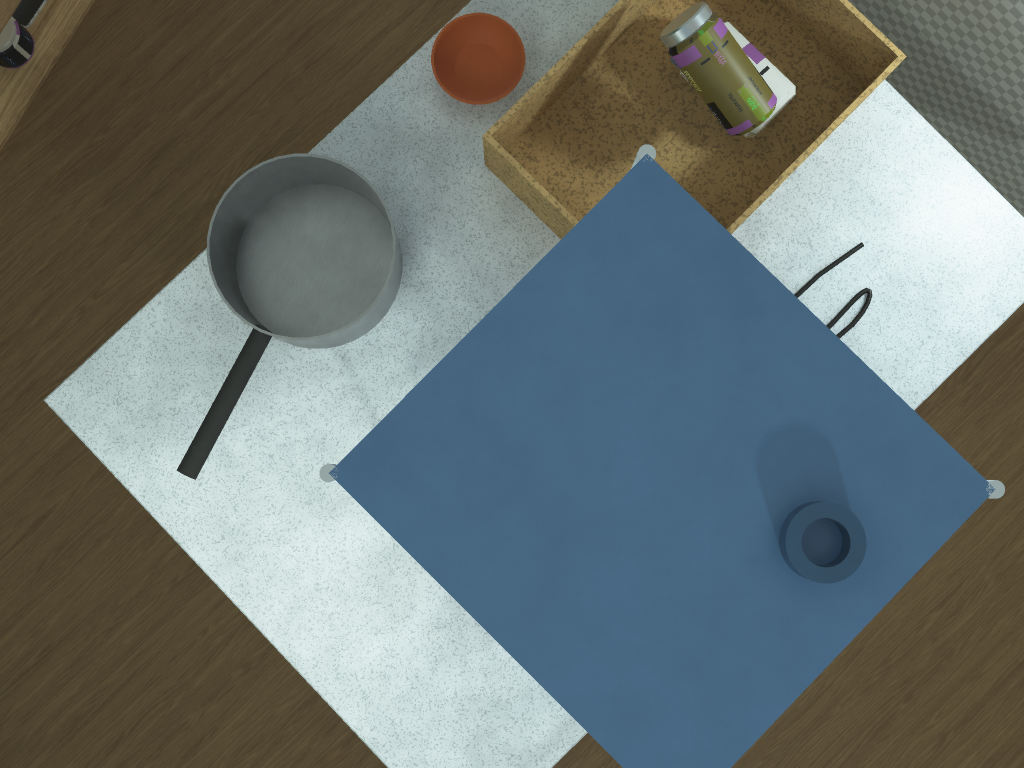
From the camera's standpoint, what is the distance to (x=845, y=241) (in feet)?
4.525

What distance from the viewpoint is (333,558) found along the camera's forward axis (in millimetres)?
1351

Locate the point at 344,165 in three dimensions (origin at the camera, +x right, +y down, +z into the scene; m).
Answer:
(-0.178, -0.232, 1.267)

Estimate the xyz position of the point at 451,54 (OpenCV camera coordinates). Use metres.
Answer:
(-0.070, -0.382, 1.385)

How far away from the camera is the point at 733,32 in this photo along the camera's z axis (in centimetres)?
132.4

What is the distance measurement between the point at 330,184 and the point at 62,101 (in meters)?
1.210

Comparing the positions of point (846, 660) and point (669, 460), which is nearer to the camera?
point (669, 460)

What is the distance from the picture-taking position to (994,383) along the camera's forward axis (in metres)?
2.297

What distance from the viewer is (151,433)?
1.360 metres

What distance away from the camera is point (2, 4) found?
6.910 ft

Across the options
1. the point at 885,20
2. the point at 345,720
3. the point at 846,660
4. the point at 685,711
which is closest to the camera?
the point at 685,711

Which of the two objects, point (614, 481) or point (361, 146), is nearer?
point (614, 481)

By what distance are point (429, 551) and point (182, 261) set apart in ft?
5.441

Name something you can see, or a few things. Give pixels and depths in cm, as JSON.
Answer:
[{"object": "bowl", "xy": [478, 58], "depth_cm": 138.9}]

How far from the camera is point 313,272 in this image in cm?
137.0

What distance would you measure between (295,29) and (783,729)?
64.67 inches

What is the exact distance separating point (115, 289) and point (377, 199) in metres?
1.182

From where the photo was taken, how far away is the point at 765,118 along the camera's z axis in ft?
4.148
